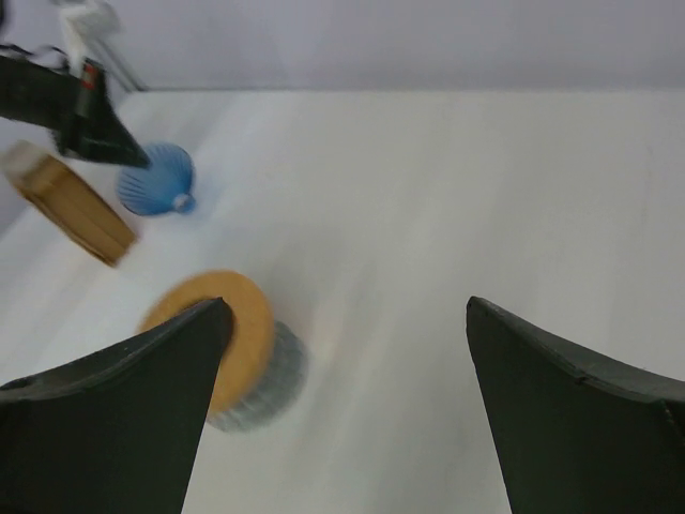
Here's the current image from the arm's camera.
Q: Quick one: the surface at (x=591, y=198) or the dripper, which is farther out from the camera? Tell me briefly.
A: The dripper is more distant.
